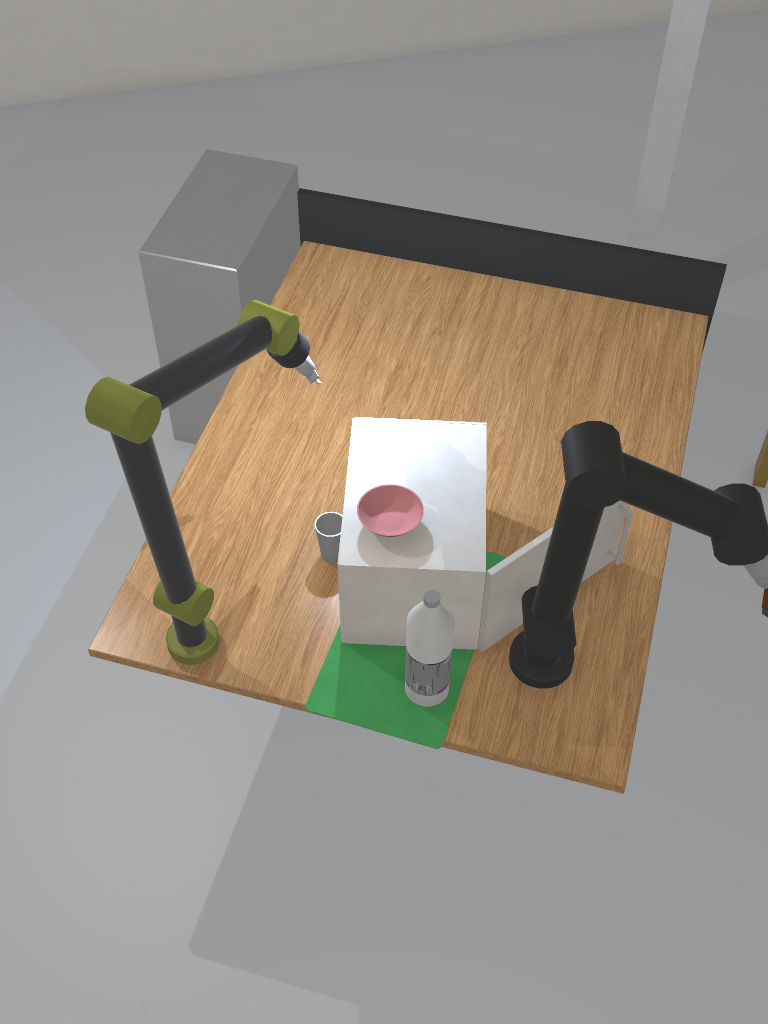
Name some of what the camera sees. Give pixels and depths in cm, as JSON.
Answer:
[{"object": "cup", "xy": [329, 535], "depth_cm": 258.5}]

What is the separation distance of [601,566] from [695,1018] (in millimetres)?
1004

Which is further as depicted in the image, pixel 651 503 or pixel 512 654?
pixel 512 654

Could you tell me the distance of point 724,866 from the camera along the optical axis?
281.9cm

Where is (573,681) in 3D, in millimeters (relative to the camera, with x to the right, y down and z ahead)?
(379, 339, 2400)

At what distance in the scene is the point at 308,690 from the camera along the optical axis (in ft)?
7.83

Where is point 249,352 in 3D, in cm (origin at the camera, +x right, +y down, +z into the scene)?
(-24.0, -28.4, 213.8)

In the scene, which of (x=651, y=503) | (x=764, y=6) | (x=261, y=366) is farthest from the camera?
(x=764, y=6)

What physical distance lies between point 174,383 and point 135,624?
719mm

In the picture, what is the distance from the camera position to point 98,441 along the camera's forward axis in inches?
144.76

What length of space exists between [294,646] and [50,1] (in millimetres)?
3251

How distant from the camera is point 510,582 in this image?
2.31m

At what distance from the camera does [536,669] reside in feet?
7.80

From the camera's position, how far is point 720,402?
3789 millimetres

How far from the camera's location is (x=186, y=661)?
2409 millimetres

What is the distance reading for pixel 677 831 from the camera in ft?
9.43

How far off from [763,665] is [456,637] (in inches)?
45.42

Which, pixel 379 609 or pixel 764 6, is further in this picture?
pixel 764 6
